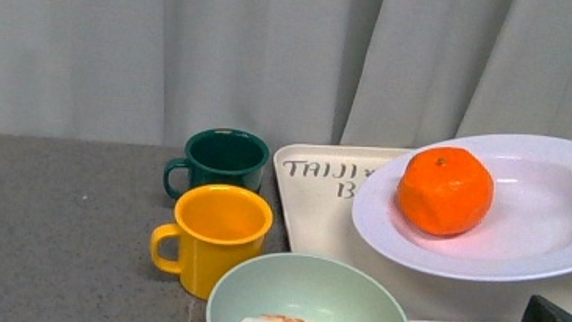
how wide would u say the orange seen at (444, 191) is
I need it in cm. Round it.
That'd be about 7 cm.

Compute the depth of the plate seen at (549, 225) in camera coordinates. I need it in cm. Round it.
Close to 50 cm.

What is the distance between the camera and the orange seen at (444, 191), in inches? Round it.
About 20 in from the camera.

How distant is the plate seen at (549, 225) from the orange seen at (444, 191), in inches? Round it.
Looks like 3 in.

